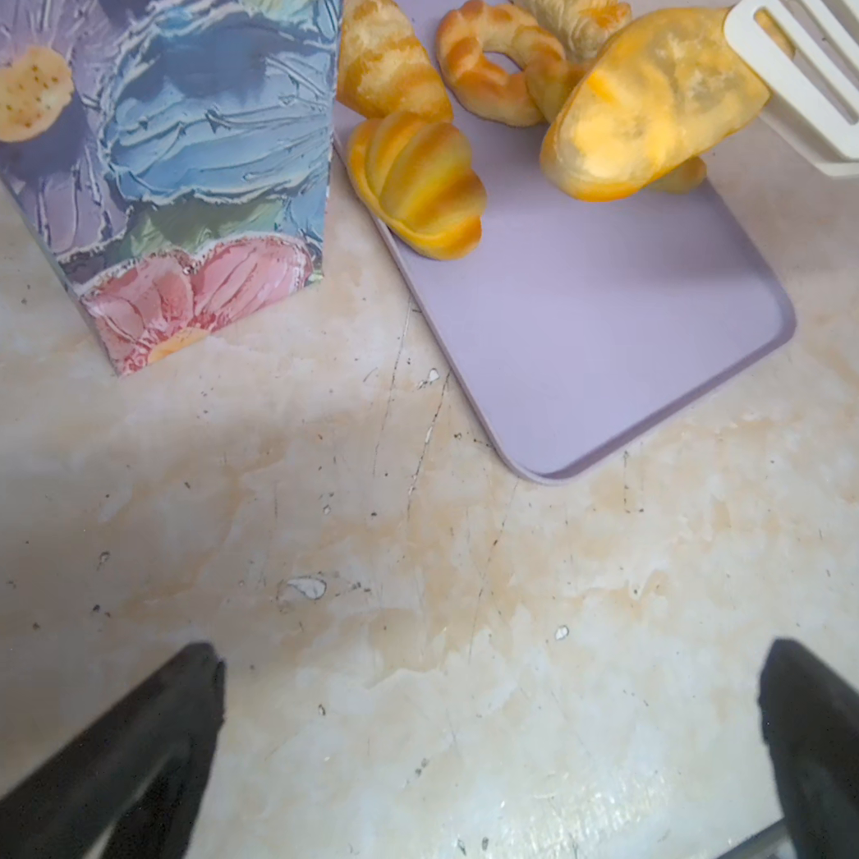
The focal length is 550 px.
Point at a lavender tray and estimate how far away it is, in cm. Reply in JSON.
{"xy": [614, 318], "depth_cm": 36.6}
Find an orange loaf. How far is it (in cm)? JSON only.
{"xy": [647, 105], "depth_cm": 22.1}
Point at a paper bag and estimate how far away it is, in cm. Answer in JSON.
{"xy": [167, 88], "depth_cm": 15.7}
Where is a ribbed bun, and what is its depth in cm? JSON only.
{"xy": [414, 184], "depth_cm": 30.2}
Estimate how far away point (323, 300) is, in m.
0.308
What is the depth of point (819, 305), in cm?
44.2
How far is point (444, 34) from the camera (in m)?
0.393
